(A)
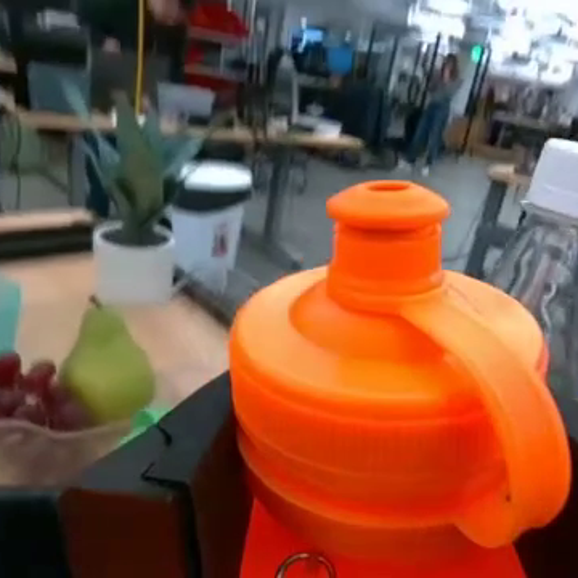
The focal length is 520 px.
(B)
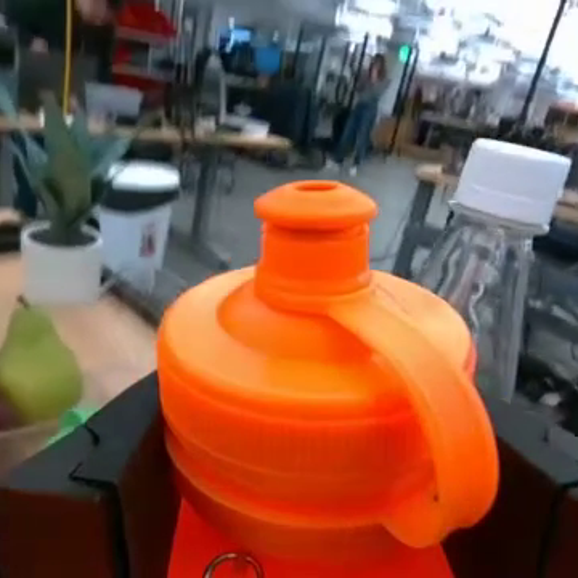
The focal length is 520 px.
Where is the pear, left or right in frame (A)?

left

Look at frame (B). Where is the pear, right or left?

left

